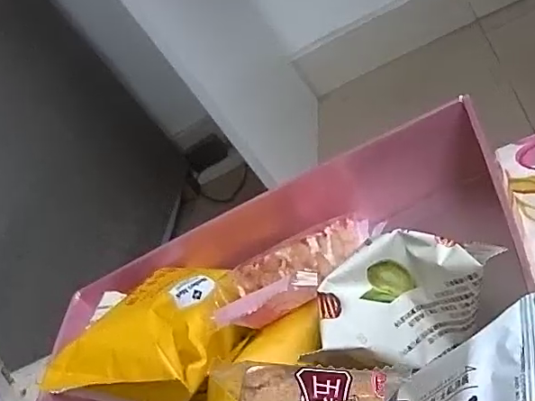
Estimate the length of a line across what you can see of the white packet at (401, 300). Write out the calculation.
Physical span ≈ 5.5 cm
Edges: (321, 286), (476, 314)
Apparent span = √((476 - 321)² + (314 - 286)²) = 158 px
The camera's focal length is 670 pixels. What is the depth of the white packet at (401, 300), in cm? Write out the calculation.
Depth = focal length × physical span / apparent span = 670 × 5.5 / 158 = 23.3 cm
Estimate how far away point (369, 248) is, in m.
0.238
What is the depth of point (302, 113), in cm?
110.4
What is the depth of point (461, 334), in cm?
22.4
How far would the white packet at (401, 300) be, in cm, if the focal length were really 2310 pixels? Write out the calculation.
Depth = focal length × physical span / apparent span = 2310 × 5.5 / 158 = 80.4 cm
